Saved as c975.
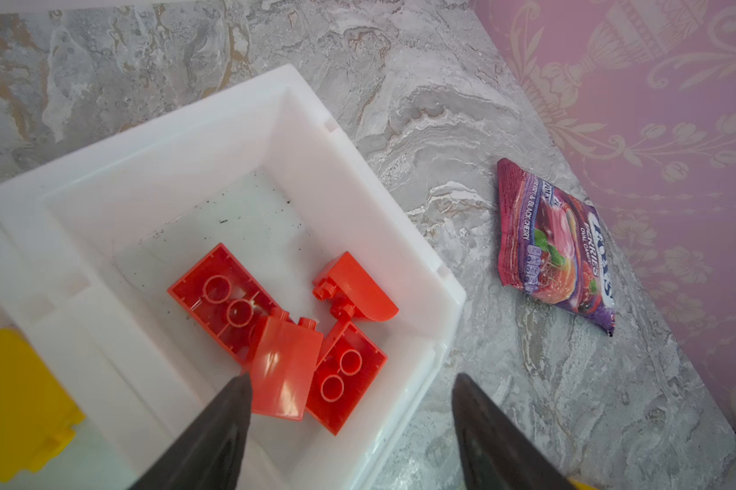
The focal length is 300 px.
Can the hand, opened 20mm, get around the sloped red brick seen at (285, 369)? nope
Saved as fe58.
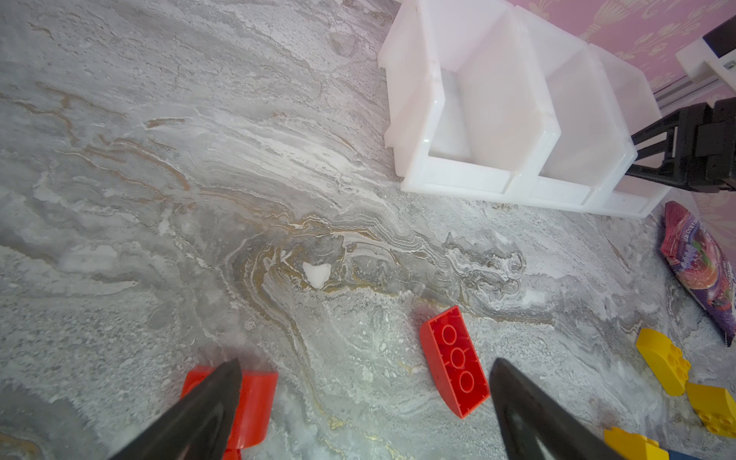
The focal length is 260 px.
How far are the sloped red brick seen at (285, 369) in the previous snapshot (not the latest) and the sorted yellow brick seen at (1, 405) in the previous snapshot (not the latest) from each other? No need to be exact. approx. 99mm
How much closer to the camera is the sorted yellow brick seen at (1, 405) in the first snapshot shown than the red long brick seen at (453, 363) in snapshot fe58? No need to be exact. 92mm
